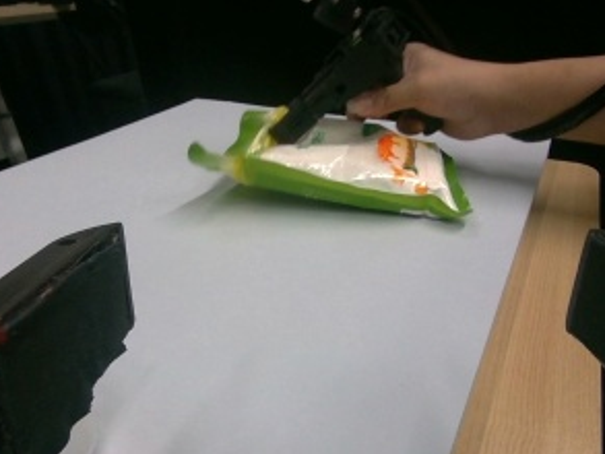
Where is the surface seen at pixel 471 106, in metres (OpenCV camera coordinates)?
(0.137, -0.098, 0.360)

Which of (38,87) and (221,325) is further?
(38,87)

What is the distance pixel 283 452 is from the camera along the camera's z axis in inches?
7.30

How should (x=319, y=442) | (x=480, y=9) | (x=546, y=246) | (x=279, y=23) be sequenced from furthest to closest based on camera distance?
(x=279, y=23), (x=480, y=9), (x=546, y=246), (x=319, y=442)

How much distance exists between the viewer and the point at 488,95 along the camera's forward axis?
35.1 cm

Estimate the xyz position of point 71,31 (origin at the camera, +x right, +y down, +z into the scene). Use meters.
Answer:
(-1.083, -0.915, 2.102)

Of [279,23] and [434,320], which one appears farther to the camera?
[279,23]

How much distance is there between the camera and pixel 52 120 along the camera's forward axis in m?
2.162

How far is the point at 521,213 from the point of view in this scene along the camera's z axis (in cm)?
35.0

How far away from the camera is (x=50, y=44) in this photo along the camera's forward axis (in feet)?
6.708

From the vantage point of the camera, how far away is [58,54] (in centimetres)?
209.1

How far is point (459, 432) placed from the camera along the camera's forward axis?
0.625ft

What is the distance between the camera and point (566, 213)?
1.261 feet

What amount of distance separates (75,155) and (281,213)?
0.288 meters

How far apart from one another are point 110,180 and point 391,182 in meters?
0.279

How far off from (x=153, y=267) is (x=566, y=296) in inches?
10.93

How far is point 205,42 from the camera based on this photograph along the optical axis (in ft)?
4.425

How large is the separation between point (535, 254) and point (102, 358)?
32.8cm

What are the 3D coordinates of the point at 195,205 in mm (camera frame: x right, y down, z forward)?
(-93, -19, 392)

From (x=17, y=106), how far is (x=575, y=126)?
229.1 cm

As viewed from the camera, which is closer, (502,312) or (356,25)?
(502,312)

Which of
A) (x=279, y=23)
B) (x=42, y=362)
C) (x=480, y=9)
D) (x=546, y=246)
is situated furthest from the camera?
(x=279, y=23)

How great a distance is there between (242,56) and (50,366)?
131.8cm
